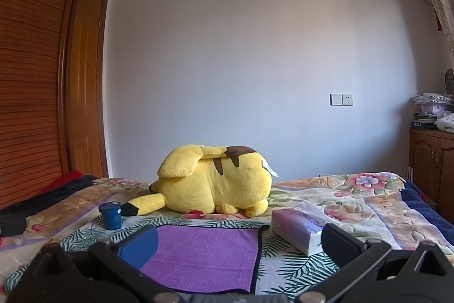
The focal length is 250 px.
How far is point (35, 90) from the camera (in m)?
0.674
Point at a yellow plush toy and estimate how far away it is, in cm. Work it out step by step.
Pixel: (223, 180)
Endpoints: (199, 145), (199, 210)
Apparent size = 210 - 145 = 65 px
Physical size ≈ 20.3 cm
Distance from the camera = focal length × physical size / apparent size = 250 × 20.3 / 65 = 78.1 cm
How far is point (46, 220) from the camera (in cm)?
56.7
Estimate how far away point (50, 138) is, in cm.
78.2
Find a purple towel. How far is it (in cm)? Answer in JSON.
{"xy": [192, 258], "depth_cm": 45.2}
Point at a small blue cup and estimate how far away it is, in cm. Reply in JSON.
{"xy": [110, 210], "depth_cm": 56.2}
